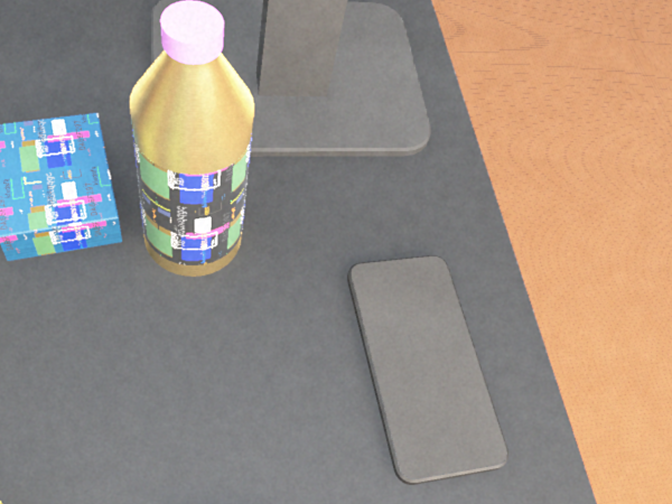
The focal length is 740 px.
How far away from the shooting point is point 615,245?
1.77m

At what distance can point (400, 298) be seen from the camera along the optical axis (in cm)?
51.0

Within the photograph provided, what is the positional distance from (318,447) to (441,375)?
9.4cm

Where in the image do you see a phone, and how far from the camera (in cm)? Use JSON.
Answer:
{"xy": [425, 371], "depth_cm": 48.4}

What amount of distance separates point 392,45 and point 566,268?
119.6 centimetres

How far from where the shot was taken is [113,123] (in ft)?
1.83

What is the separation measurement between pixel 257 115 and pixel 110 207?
14.6 centimetres

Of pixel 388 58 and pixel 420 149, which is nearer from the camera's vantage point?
pixel 420 149

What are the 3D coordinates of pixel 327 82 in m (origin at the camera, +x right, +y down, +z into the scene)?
(-0.007, -0.134, 0.581)

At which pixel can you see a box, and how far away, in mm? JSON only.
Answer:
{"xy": [52, 186], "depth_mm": 484}

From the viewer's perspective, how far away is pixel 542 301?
1.65m

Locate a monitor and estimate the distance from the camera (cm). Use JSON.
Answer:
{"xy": [300, 68], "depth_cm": 56.4}

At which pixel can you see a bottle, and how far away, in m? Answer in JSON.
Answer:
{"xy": [192, 145], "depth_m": 0.387}

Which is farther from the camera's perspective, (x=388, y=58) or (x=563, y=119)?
(x=563, y=119)

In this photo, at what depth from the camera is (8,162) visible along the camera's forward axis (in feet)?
1.60

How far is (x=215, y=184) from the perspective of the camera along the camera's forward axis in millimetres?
419

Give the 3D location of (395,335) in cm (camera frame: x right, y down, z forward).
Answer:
(4.0, 5.6, 49.5)

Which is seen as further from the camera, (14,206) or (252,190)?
(252,190)

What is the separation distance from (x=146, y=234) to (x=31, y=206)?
7.4 cm

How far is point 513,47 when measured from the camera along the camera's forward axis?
207.9 centimetres

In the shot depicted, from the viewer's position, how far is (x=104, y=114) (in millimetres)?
561
